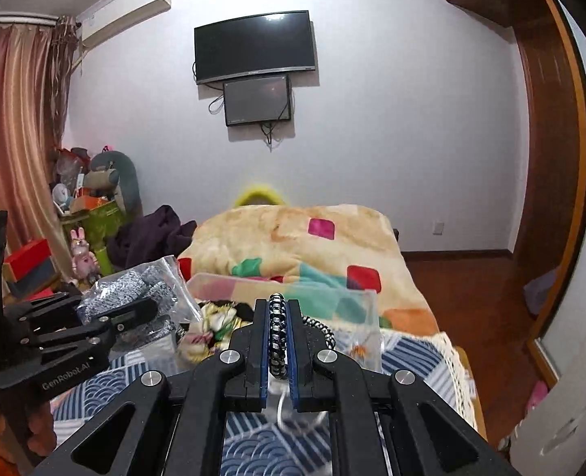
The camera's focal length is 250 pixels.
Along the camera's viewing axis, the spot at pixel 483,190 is 1.47 m out.
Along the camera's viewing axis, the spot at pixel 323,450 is 0.17 m out.
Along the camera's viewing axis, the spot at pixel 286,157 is 1.49 m out.
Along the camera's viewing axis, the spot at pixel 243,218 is 0.85 m out.
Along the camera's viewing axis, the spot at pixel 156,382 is 0.06 m out.
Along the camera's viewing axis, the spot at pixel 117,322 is 0.12 m out.
